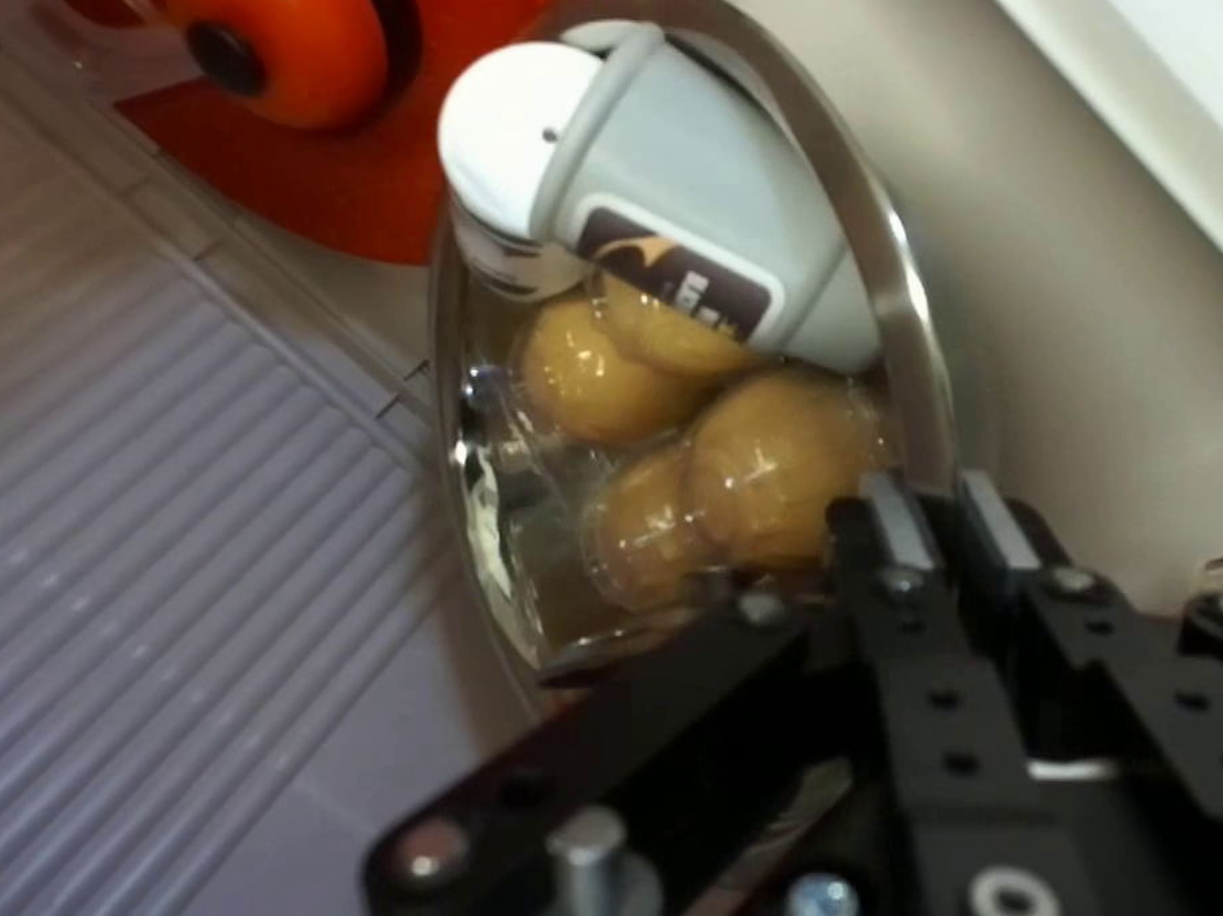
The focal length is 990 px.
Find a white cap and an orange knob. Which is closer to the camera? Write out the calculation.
White cap: at (506, 139), depth ≈ 18.5 cm
Orange knob: at (280, 34), depth ≈ 28.3 cm
Compare the depths: 18.5 < 28.3
Answer: white cap
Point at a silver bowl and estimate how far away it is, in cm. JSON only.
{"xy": [900, 284], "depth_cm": 15.8}
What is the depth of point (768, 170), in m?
0.182
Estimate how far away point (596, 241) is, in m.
0.186
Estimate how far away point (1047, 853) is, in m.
0.076
